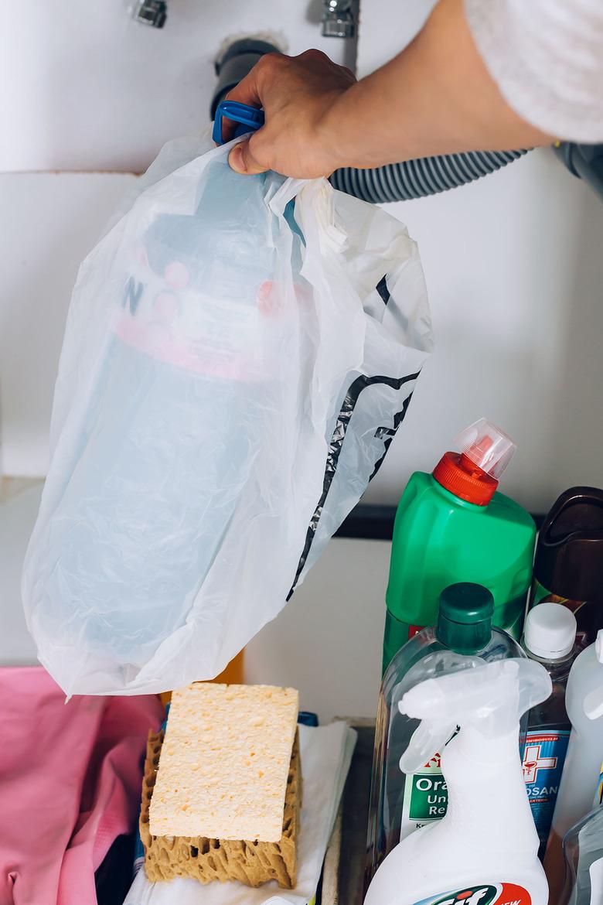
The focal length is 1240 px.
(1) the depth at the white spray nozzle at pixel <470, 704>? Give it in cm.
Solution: Somewhere near 73.5 centimeters.
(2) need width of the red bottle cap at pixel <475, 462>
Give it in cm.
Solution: Probably around 4.0 centimeters.
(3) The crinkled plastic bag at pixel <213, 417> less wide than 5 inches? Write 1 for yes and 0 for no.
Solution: 0
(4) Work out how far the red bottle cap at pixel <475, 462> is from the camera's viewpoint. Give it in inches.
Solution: Around 32.9 inches.
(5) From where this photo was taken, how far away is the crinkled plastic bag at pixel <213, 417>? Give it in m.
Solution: Roughly 0.780 meters.
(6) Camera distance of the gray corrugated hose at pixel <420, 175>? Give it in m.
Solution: The gray corrugated hose at pixel <420, 175> sits about 0.928 meters away.
